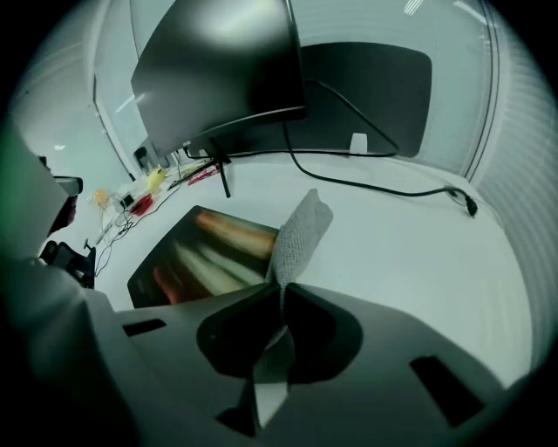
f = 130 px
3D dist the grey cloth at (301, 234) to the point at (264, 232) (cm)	6.3
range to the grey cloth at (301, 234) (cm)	12.5
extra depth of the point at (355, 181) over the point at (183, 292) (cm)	8.6
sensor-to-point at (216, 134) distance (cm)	21.8
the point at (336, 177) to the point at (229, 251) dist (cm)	22.1
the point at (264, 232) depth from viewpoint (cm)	17.3
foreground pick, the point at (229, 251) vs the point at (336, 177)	point at (229, 251)
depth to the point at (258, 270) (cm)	13.8
